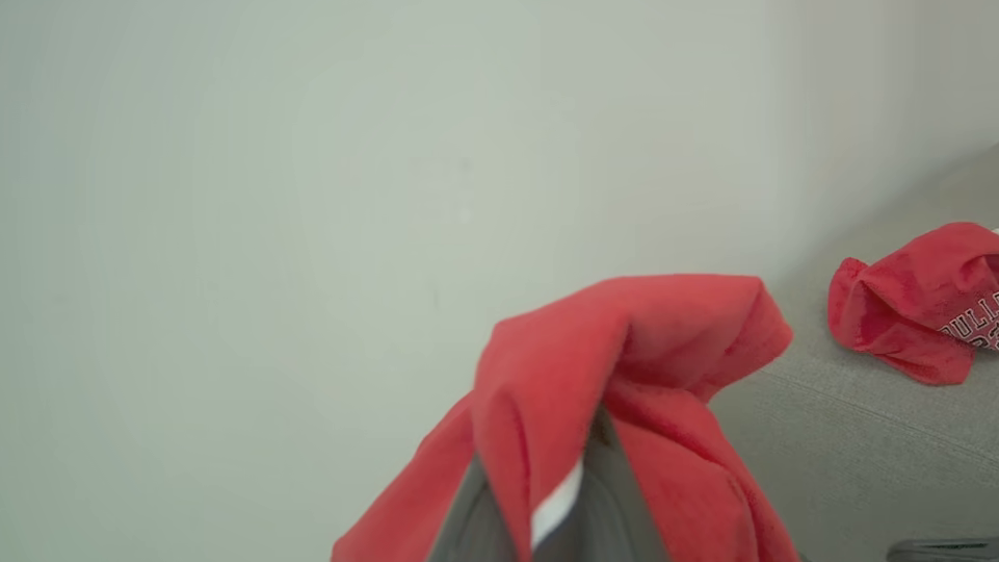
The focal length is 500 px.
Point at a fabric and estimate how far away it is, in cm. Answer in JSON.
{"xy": [930, 304], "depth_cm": 42.0}
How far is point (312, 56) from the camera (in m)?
0.433
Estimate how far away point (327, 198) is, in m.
0.471
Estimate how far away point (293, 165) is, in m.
0.449
